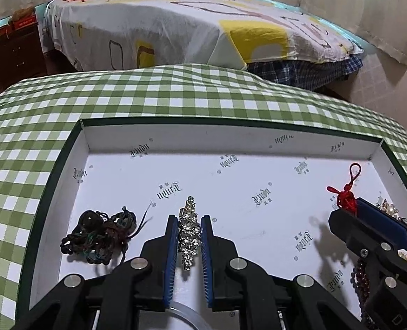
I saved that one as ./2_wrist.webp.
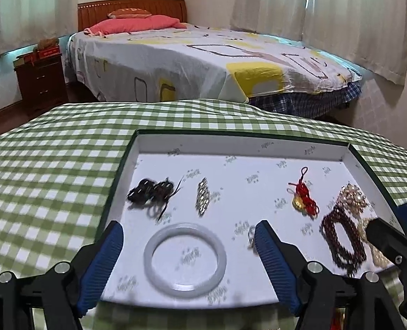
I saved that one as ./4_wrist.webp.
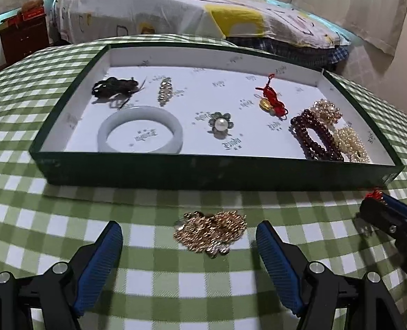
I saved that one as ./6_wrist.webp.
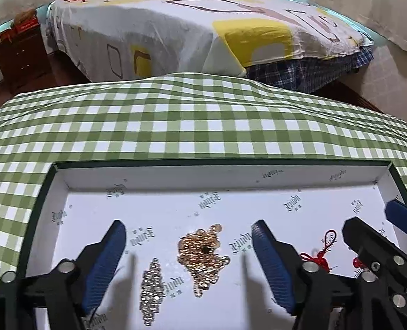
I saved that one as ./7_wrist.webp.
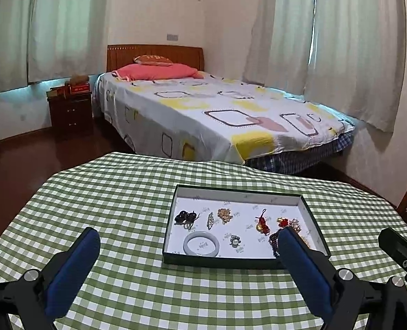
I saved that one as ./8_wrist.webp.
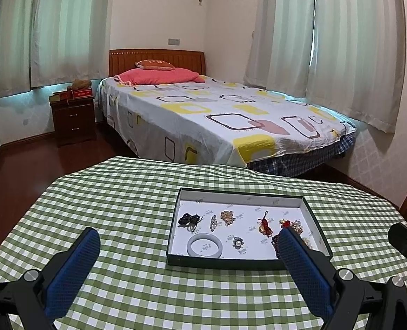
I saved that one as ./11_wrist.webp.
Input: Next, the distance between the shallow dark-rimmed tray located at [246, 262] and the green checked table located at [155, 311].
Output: 6.8 in
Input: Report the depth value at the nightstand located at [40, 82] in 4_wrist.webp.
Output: 54.0 in
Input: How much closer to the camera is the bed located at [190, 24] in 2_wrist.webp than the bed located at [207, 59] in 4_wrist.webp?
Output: 6.0 in
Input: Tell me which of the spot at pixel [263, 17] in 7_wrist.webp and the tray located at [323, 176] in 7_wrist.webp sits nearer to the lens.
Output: The tray located at [323, 176] in 7_wrist.webp
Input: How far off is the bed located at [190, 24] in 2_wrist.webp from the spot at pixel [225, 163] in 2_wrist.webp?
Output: 12.2 in
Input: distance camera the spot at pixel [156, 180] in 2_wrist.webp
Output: 6.3 in
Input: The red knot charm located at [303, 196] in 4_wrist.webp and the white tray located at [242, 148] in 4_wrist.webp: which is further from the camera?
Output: The white tray
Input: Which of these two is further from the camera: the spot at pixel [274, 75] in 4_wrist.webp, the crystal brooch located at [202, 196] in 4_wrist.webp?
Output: The spot at pixel [274, 75] in 4_wrist.webp
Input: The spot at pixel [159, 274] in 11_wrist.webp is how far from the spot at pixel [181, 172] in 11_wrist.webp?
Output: 13.8 in
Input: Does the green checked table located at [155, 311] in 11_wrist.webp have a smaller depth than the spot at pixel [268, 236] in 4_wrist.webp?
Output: Nope
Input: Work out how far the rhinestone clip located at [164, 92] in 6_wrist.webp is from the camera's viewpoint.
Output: 8.4 in
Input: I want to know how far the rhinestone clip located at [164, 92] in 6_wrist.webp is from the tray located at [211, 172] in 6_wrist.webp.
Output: 5.0 in
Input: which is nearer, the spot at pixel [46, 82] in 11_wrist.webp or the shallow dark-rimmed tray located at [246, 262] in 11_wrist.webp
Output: The shallow dark-rimmed tray located at [246, 262] in 11_wrist.webp
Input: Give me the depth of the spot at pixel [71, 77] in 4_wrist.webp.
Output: 69.4 in
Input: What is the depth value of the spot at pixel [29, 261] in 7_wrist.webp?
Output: 3.8 in
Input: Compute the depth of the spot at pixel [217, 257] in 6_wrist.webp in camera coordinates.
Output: 4.5 in
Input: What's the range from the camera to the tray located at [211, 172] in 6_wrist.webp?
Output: 5.0 in
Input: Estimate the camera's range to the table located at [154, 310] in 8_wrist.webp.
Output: 10.4 in
